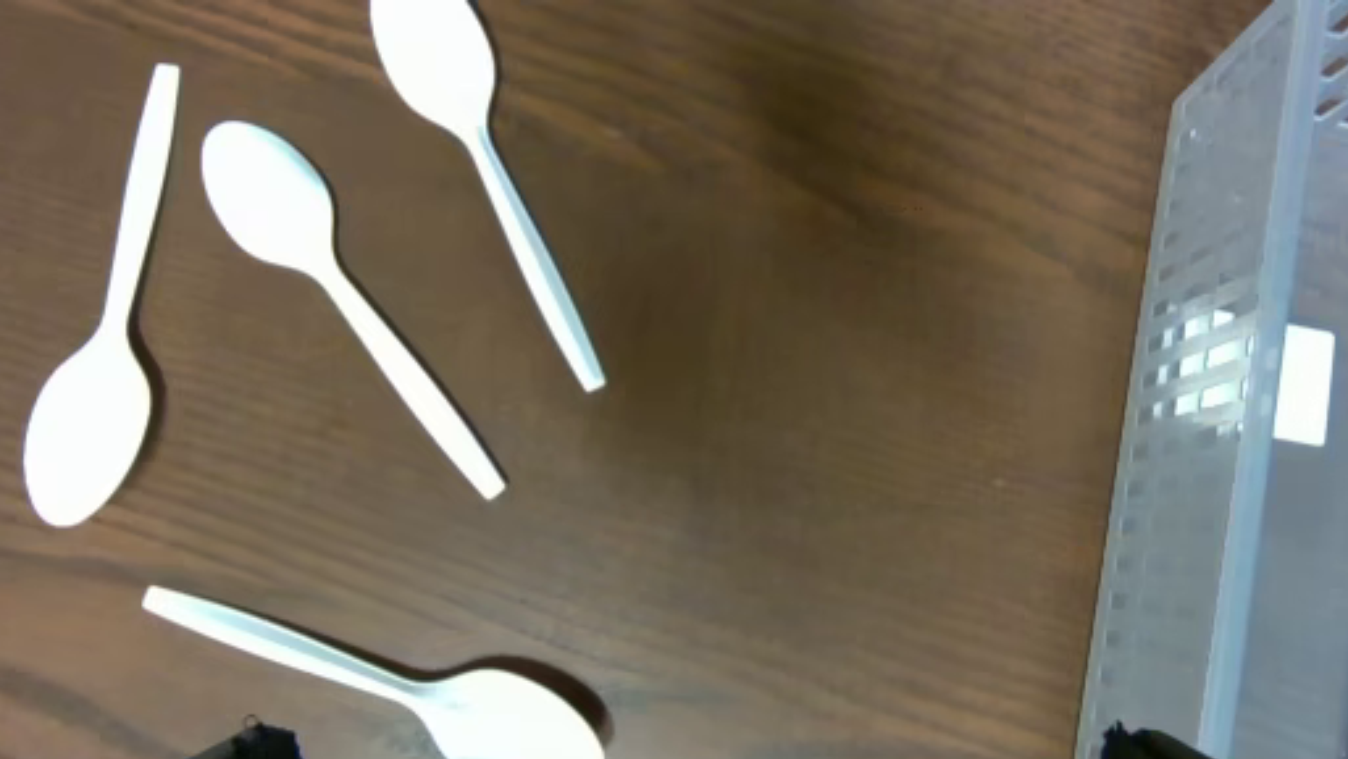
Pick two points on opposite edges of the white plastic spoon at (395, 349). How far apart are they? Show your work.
Actual size ≈ 16.1 cm
Edges: (211, 129), (501, 476)
Apparent size = √((501 − 211)² + (476 − 129)²) = 452 px
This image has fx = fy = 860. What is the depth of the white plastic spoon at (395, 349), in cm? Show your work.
Depth = focal length × actual size / apparent size = 860 × 16.1 / 452 = 30.6 cm
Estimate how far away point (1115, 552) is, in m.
0.307
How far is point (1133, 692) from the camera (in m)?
0.279
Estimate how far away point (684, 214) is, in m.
0.313
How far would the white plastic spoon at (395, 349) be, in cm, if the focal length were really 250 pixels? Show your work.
Depth = focal length × actual size / apparent size = 250 × 16.1 / 452 = 8.9 cm
